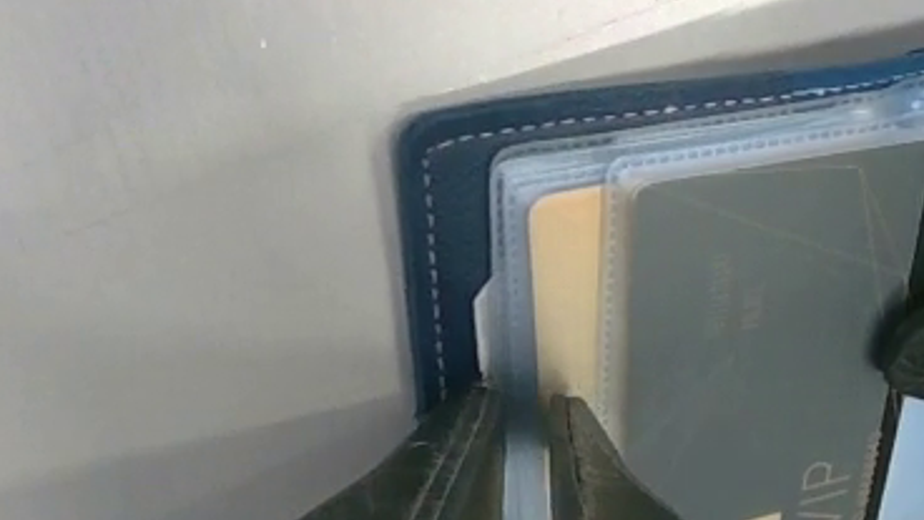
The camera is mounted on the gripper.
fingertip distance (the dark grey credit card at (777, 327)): 4.5 cm
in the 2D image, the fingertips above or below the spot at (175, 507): above
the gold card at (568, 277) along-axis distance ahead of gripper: 1.1 cm
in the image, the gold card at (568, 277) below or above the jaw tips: above
